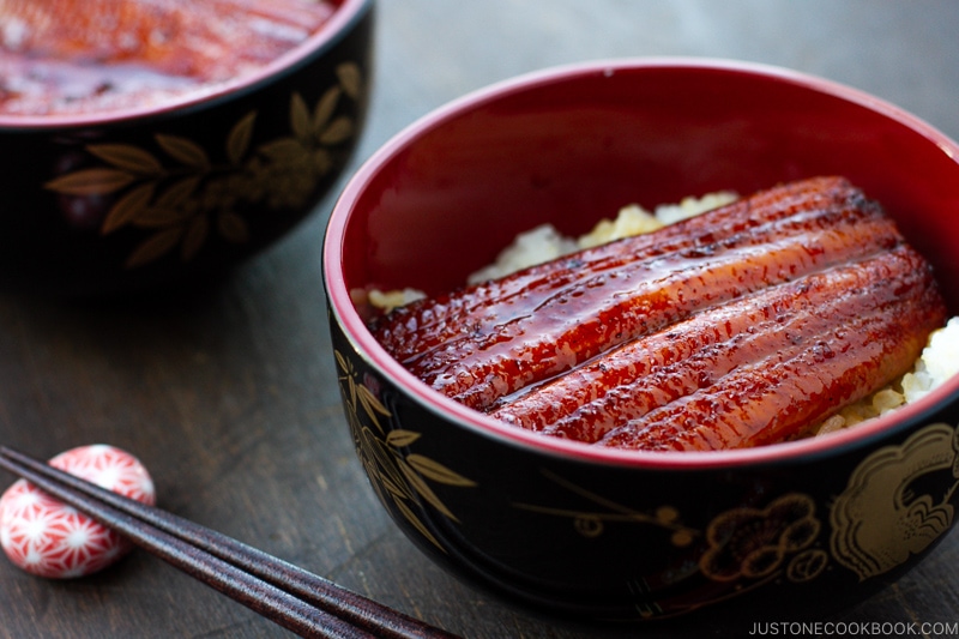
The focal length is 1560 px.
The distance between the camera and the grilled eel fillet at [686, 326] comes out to 13 inches.
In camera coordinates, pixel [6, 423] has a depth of 16 inches.
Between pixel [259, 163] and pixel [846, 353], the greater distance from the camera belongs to pixel [259, 163].
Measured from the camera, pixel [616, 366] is 12 inches away.
